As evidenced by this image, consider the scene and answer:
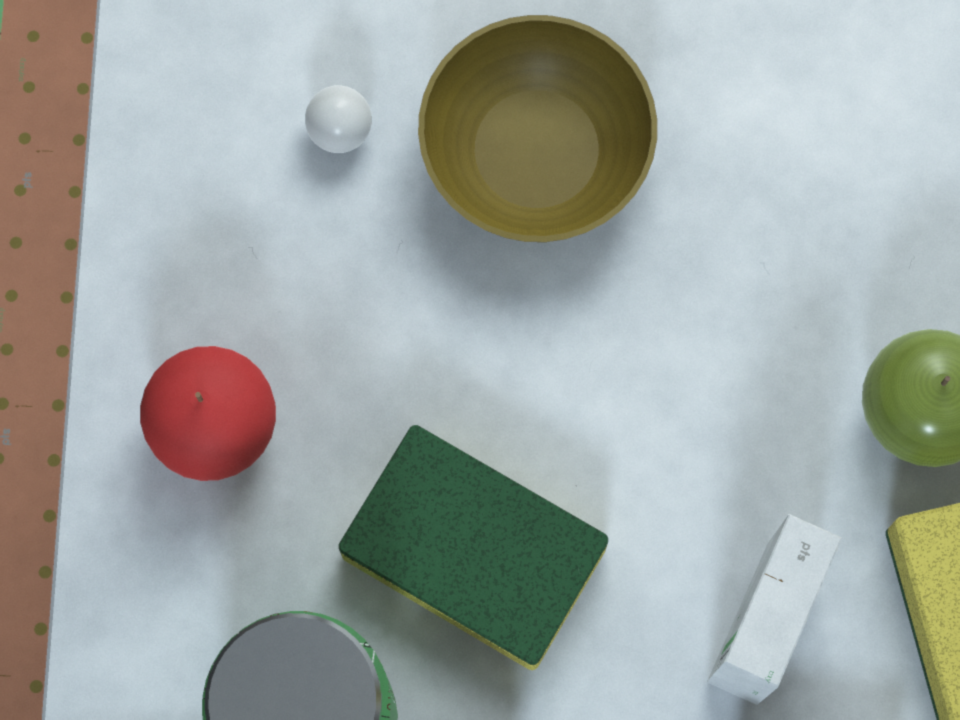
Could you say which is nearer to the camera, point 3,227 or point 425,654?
point 425,654

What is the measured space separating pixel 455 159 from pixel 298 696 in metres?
0.300

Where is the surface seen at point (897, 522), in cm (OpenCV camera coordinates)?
(19.8, 7.7, 109.7)

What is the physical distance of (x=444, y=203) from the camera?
116.8 cm

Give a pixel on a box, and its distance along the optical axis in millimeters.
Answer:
[774, 610], 1032 millimeters

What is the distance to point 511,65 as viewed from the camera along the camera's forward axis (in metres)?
1.172

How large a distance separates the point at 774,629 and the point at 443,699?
0.569ft

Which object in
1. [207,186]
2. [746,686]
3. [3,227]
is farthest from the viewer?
[3,227]

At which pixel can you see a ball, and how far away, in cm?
(338, 119), 114.5 cm

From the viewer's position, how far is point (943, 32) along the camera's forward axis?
118.9cm

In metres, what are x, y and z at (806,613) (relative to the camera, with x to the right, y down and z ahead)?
(0.146, 0.113, 1.032)

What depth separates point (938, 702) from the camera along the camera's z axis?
1.092 meters

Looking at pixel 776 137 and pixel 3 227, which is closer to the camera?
pixel 776 137

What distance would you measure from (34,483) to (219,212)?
643 mm

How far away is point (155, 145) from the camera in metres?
1.176

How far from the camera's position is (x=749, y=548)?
112.6 centimetres

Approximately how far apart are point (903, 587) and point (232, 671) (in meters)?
0.329

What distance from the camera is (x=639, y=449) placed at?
113.8cm

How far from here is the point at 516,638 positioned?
3.566ft
